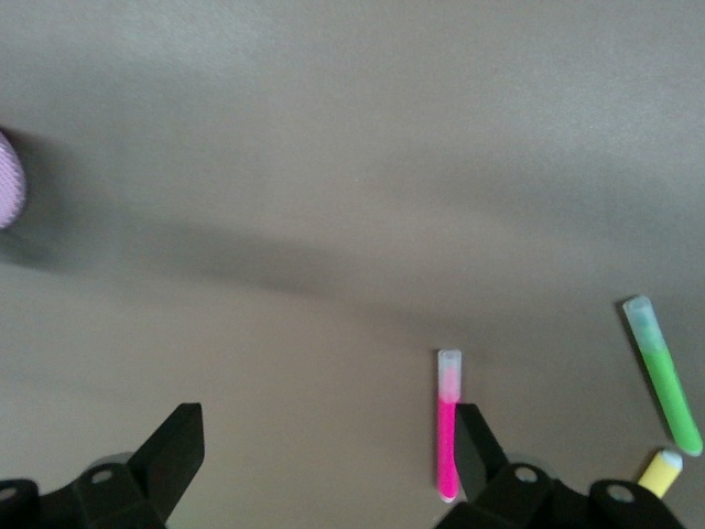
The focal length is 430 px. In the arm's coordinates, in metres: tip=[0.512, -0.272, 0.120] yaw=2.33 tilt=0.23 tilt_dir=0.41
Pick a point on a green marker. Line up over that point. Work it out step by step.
Green marker: at (665, 380)
Spot straight below the gripper: (355, 303)
Gap right in the picture: about 0.209 m
Gap up in the picture: about -0.052 m
Picture right, in the arm's axes = (cos(yaw), sin(yaw)) = (cos(2.33), sin(2.33)) = (-0.688, 0.725)
Picture up, in the arm's axes = (-sin(yaw), cos(yaw)) = (-0.725, -0.688)
Move = gap right * picture right + gap up * picture up = 0.209 * (-0.688, 0.725) + (-0.052) * (-0.725, -0.688) = (-0.106, 0.187) m
New position = tip + move = (0.512, -0.272) + (-0.106, 0.187) = (0.406, -0.085) m
Length of the move = sqrt((-0.106)^2 + 0.187^2) = 0.215 m
Lined up to begin with (within 0.02 m)? 0.215 >= 0.02, so no
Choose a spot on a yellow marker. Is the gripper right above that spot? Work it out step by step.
Yellow marker: at (661, 475)
Spot straight below the gripper: (355, 303)
Gap right in the picture: about 0.223 m
Gap up in the picture: about -0.133 m
Picture right, in the arm's axes = (cos(yaw), sin(yaw)) = (cos(2.33), sin(2.33)) = (-0.688, 0.725)
Picture up, in the arm's axes = (-sin(yaw), cos(yaw)) = (-0.725, -0.688)
Move = gap right * picture right + gap up * picture up = 0.223 * (-0.688, 0.725) + (-0.133) * (-0.725, -0.688) = (-0.057, 0.253) m
New position = tip + move = (0.512, -0.272) + (-0.057, 0.253) = (0.455, -0.019) m
Length of the move = sqrt((-0.057)^2 + 0.253^2) = 0.259 m
Lined up (within 0.02 m)? 0.259 >= 0.02, so no
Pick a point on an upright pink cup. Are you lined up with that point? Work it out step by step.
Upright pink cup: at (6, 182)
Spot straight below the gripper: (355, 303)
Gap right in the picture: about -0.212 m
Gap up in the picture: about 0.086 m
Picture right, in the arm's axes = (cos(yaw), sin(yaw)) = (cos(2.33), sin(2.33)) = (-0.688, 0.725)
Picture up, in the arm's axes = (-sin(yaw), cos(yaw)) = (-0.725, -0.688)
Move = gap right * picture right + gap up * picture up = -0.212 * (-0.688, 0.725) + 0.086 * (-0.725, -0.688) = (0.084, -0.213) m
New position = tip + move = (0.512, -0.272) + (0.084, -0.213) = (0.596, -0.485) m
Length of the move = sqrt(0.084^2 + (-0.213)^2) = 0.229 m
Lined up (within 0.02 m)? 0.229 >= 0.02, so no
